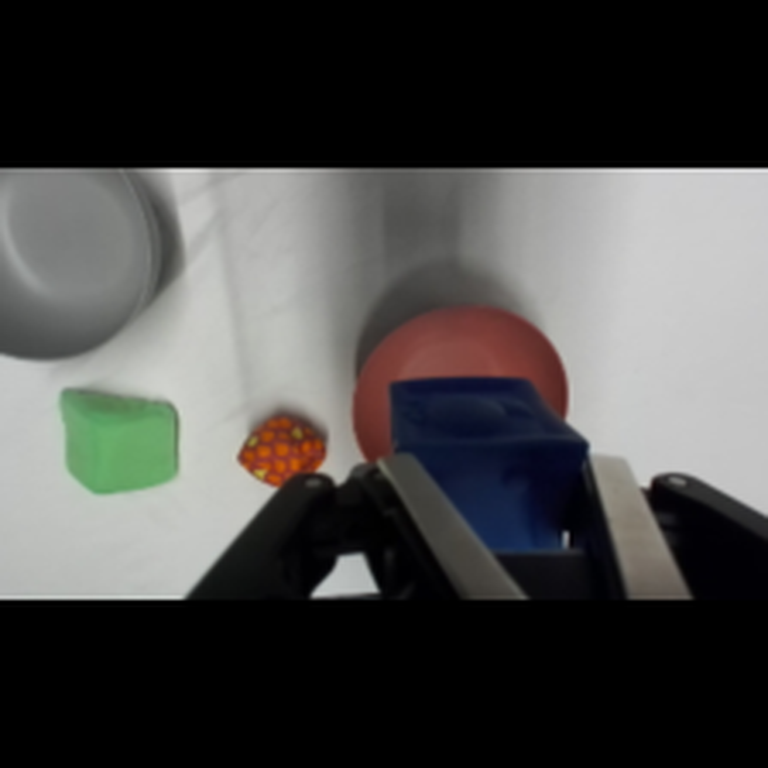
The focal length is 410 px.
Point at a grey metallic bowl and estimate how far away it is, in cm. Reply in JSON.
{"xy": [80, 258], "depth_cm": 33.9}
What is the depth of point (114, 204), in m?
0.328
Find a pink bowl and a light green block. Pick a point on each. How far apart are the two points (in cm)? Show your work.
Pink bowl: pixel (461, 341), depth ≈ 37.5 cm
Light green block: pixel (114, 444), depth ≈ 34.8 cm
Offset in the image plane ≈ 30.9 cm
Depth offset = 37.5 - 34.8 = 2.7 cm
Total distance = √(offset in the image plane² + depth offset²) = √(30.9² + 2.7²) = 31.0 cm
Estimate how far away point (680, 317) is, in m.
0.384
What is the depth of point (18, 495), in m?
0.405
